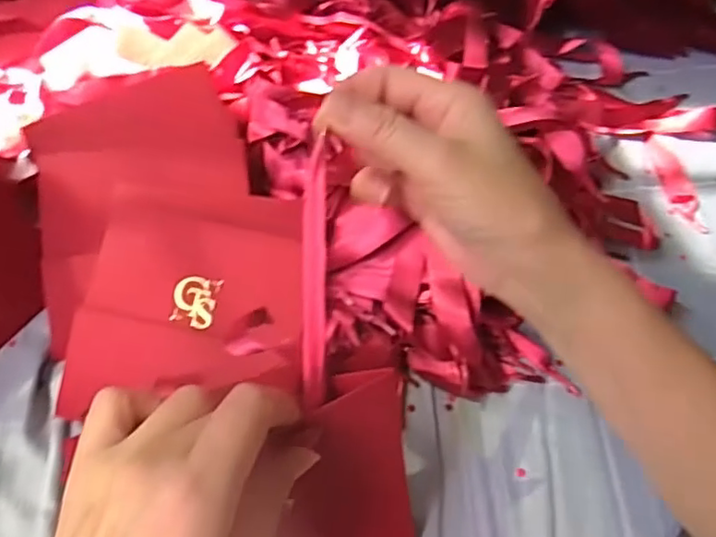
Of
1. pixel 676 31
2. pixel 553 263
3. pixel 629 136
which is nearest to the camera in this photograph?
pixel 553 263

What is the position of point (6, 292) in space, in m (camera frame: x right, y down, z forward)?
(-0.236, 0.016, 0.406)

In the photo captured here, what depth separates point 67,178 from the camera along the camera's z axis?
0.40 m

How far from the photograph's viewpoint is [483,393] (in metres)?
0.39

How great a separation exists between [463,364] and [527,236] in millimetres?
162

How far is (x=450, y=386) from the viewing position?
0.38m

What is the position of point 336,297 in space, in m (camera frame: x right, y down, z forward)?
(-0.014, 0.019, 0.395)

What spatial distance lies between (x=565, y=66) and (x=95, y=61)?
0.46 m

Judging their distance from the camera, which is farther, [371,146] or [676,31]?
[676,31]

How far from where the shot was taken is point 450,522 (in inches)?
13.62

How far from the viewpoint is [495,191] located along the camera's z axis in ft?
0.78

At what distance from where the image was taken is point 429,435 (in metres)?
0.38

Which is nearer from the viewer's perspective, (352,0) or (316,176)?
(316,176)

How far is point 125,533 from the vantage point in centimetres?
19.0

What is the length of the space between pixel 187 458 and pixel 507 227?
14.6 centimetres

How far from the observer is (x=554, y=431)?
1.250 ft

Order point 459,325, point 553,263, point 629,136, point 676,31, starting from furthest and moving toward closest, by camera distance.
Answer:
point 676,31, point 629,136, point 459,325, point 553,263

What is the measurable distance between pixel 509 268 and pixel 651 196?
32.2 centimetres

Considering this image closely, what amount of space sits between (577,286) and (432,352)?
155 mm

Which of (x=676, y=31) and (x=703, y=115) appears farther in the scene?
(x=676, y=31)

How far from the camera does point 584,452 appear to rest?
372 millimetres

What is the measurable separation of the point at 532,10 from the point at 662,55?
16.2 cm

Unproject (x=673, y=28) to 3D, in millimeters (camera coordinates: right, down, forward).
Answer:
(325, -248, 617)
